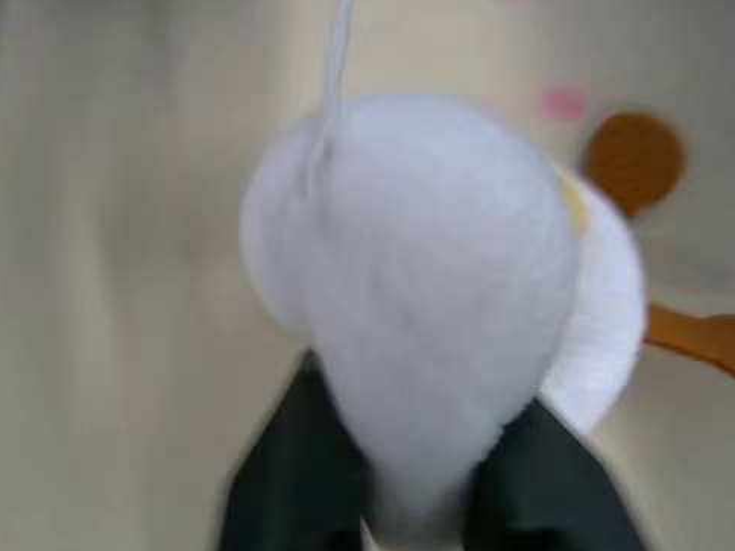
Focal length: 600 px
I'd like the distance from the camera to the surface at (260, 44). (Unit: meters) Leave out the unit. 0.124
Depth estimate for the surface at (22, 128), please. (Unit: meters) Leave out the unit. 0.122
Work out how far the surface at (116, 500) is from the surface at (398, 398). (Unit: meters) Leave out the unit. 0.082
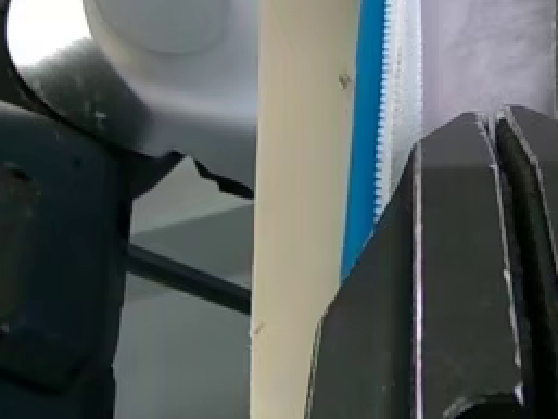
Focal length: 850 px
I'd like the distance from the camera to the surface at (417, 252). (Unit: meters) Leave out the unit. 0.067
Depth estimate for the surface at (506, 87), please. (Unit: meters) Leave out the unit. 0.104
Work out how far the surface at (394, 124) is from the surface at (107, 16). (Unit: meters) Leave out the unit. 0.224
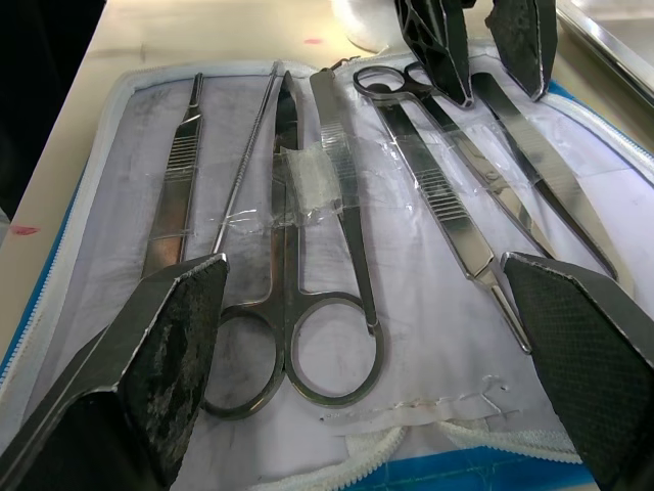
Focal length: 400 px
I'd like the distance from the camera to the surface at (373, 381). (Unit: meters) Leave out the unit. 0.086
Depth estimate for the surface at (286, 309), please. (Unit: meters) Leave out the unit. 0.096
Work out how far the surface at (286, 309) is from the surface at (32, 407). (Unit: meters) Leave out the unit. 0.054
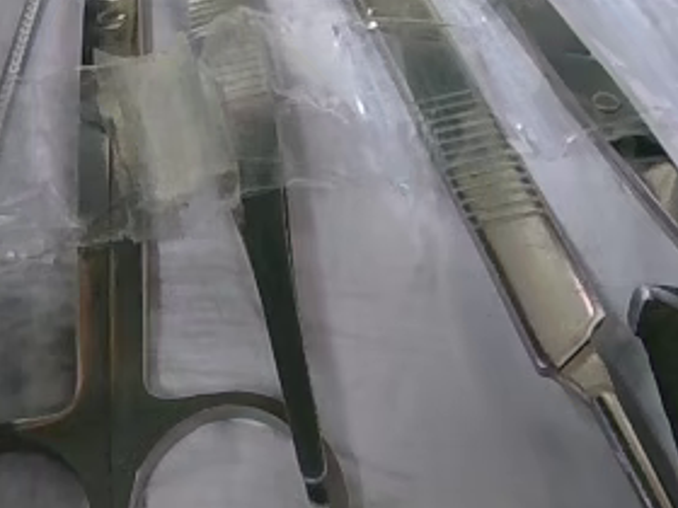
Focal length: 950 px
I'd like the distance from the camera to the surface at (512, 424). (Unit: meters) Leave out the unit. 0.098
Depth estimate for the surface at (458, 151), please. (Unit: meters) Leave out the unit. 0.116
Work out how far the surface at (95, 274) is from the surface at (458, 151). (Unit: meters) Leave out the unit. 0.045
